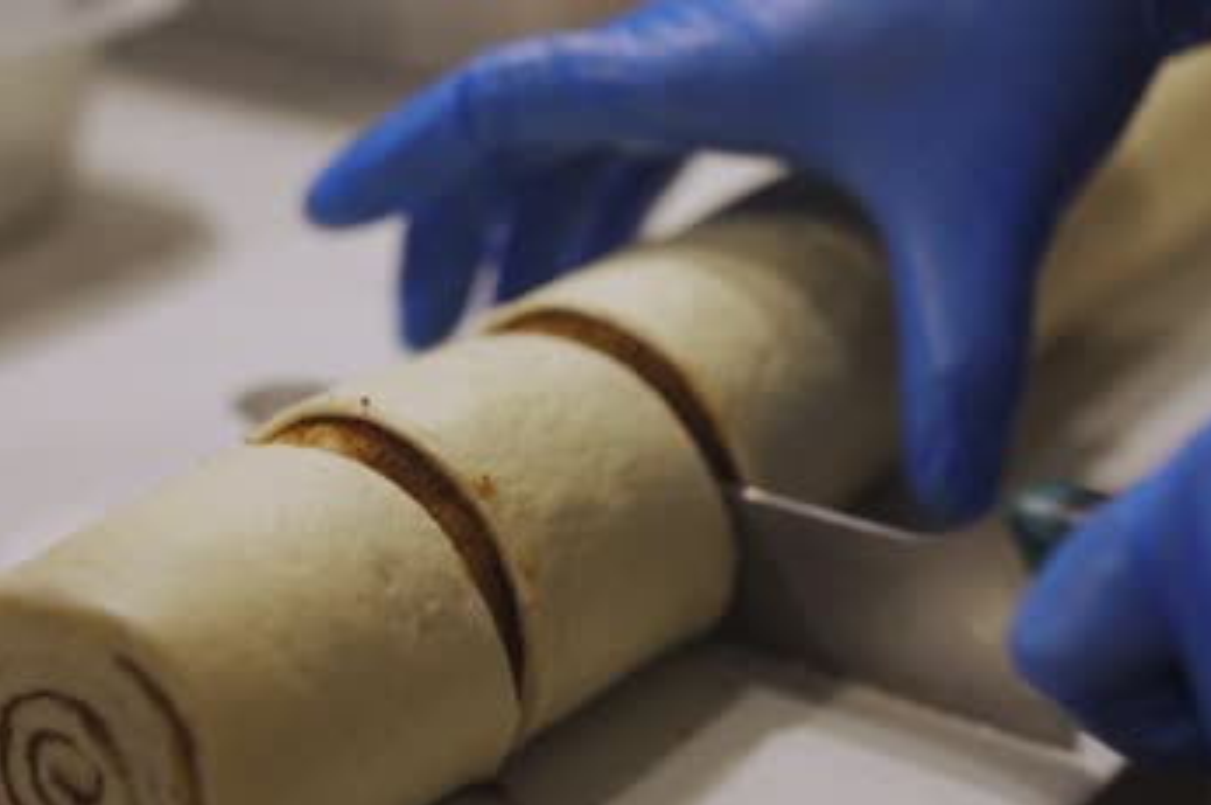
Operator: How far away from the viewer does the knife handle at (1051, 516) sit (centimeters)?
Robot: 60.0 cm
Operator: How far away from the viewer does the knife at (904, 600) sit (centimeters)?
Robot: 66.6 cm
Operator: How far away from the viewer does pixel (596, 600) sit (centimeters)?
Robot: 64.7 cm
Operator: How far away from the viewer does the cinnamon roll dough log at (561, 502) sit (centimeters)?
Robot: 64.5 cm
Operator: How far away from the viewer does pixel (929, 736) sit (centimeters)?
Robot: 66.6 cm
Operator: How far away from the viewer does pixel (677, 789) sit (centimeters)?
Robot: 64.8 cm
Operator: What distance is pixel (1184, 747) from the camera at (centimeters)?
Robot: 59.1 cm
